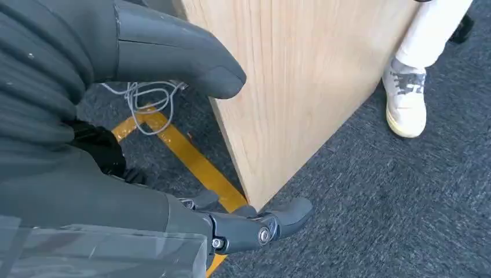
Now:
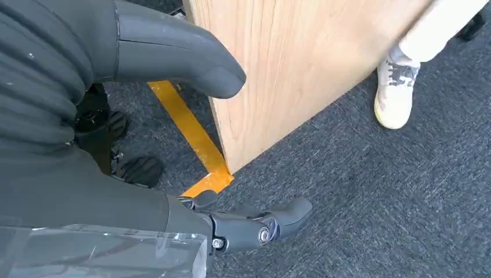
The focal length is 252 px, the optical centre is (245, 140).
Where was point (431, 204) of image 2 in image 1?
[480, 211]
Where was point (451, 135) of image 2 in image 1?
[477, 134]
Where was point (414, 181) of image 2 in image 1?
[453, 189]
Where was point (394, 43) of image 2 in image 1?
[391, 55]
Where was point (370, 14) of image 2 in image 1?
[362, 28]
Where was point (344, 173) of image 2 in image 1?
[374, 193]
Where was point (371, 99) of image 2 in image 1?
[382, 113]
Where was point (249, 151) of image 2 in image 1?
[269, 185]
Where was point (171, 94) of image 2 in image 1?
[182, 144]
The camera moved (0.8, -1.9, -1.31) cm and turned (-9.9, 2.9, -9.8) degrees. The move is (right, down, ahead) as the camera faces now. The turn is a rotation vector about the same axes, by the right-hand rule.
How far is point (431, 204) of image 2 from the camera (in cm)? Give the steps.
Match in image 1: (480, 211)
Lens distortion: small
With the camera's turn undone = (480, 211) rotated by (9.9, -2.9, 9.8) degrees = (437, 198)
Parallax in x = 437 - 431 = 6 px, too small to triangulate
Depth ≈ 71.7 cm
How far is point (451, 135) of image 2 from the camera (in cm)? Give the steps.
Match in image 1: (477, 134)
Lens distortion: small
With the camera's turn undone = (477, 134) rotated by (9.9, -2.9, 9.8) degrees = (457, 129)
Parallax in x = 457 - 451 = 6 px, too small to triangulate
Depth ≈ 79.2 cm
